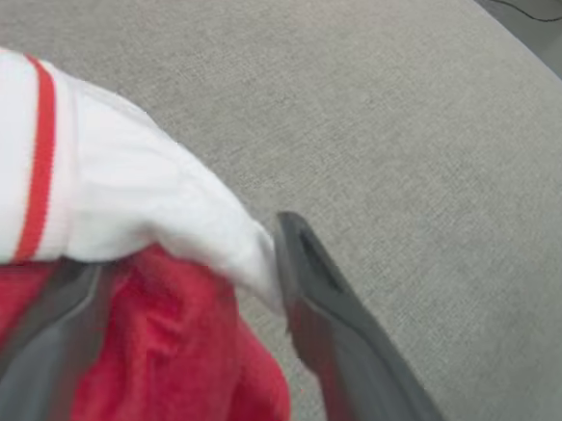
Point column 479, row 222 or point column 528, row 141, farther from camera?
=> point column 528, row 141
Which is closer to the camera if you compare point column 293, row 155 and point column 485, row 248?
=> point column 293, row 155
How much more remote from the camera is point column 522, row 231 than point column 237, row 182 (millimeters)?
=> 110 millimeters
